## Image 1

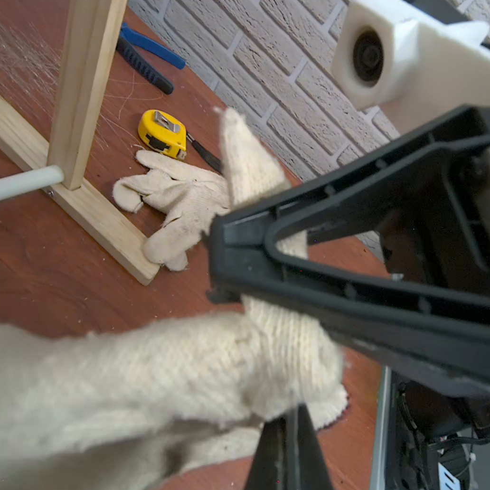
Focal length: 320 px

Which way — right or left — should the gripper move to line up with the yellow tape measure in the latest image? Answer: left
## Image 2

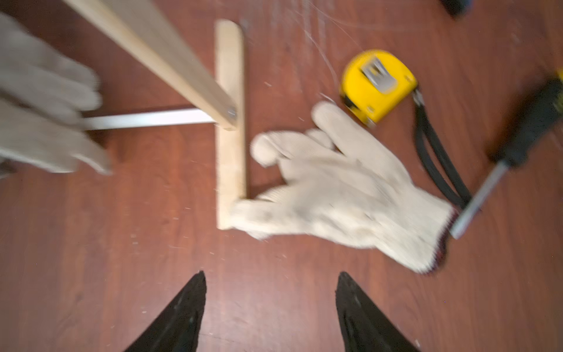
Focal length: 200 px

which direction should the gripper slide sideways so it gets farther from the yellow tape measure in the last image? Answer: left
